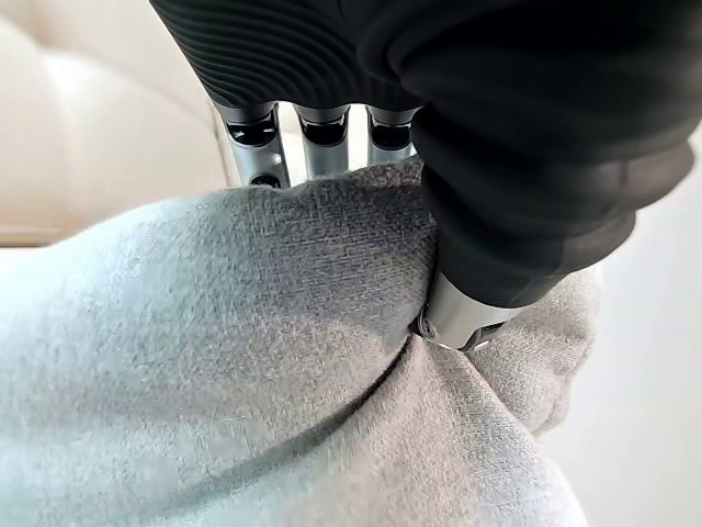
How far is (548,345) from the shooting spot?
0.113 metres

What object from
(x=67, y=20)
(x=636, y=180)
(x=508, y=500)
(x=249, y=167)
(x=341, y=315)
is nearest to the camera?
(x=636, y=180)

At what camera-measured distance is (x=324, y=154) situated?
0.455ft

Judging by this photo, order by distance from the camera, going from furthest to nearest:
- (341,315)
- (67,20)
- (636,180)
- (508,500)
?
(67,20) > (508,500) > (341,315) > (636,180)

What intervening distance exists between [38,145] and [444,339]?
0.403 meters

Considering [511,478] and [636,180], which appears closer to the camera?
[636,180]

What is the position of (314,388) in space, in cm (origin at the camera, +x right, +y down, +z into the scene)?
(-1.0, 2.4, 7.9)

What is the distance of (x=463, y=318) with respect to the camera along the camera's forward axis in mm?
78

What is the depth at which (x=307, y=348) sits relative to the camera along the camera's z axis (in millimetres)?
74

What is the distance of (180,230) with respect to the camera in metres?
0.076

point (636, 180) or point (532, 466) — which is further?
point (532, 466)

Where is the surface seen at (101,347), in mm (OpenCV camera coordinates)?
(-61, 15, 82)

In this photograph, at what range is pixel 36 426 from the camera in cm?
8.4

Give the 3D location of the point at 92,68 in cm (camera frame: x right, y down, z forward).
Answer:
(-28.3, -23.0, 36.6)

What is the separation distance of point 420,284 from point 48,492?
10.9 cm

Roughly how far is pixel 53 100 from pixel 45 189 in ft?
0.294

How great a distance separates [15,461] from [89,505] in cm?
2.1

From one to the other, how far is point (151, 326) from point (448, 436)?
81 millimetres

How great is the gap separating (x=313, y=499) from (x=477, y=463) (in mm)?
46

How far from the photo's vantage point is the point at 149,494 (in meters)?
0.088

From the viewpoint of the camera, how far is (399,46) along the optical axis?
0.054m

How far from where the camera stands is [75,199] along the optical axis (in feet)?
1.093

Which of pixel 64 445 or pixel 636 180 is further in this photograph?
pixel 64 445
